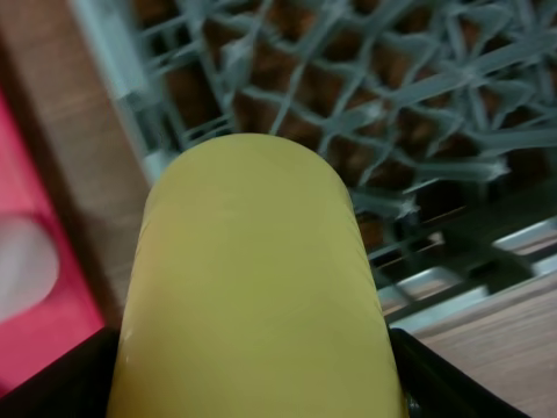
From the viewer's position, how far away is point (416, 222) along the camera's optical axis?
299 mm

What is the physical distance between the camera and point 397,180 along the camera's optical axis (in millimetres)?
288

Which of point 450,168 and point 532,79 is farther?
point 532,79

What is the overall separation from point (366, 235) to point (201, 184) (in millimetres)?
220

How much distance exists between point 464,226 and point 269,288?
0.792 feet

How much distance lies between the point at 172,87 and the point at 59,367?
22.6cm

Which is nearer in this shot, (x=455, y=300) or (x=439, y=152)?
(x=455, y=300)

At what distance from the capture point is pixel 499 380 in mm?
338

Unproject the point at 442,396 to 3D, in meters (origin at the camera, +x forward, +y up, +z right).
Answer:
(0.066, -0.032, 0.028)

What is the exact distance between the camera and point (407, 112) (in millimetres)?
284

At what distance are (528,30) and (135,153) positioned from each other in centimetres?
29.5

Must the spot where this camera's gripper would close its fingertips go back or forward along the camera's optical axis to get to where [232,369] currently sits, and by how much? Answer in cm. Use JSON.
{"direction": "back", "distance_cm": 2.6}

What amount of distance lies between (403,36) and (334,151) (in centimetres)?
9.4

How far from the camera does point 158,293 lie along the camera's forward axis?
80 mm

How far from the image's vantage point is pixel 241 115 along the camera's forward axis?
0.874 ft

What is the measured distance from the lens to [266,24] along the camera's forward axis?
10.35 inches

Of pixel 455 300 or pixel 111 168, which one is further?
pixel 111 168

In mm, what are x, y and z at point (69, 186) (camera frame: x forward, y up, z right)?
(268, 17, -156)

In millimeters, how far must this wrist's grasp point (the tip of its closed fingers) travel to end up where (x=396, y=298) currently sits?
156

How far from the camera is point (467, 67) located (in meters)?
0.278

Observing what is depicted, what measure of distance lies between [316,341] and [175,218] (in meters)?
0.044

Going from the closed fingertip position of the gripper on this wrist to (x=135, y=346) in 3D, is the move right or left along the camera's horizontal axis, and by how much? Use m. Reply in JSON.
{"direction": "left", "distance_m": 0.022}

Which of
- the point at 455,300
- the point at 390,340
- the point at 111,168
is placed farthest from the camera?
the point at 111,168

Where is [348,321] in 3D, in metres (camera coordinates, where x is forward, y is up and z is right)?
(0.080, -0.024, 0.015)

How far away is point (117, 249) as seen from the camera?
0.915ft

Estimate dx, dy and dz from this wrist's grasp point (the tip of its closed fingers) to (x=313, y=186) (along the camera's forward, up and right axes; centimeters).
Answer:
(0.6, 4.1, 1.7)

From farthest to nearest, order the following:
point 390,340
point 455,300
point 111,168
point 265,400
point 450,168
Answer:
1. point 111,168
2. point 450,168
3. point 455,300
4. point 390,340
5. point 265,400
